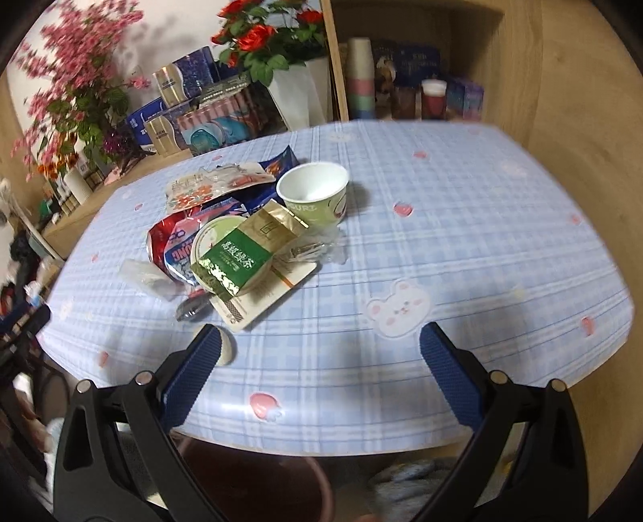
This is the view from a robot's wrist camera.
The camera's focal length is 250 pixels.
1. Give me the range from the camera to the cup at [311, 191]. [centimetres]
31.8 cm
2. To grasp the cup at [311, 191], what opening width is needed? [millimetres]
82 mm
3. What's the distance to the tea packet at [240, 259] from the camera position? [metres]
0.220 m
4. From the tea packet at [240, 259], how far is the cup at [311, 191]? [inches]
5.8 in
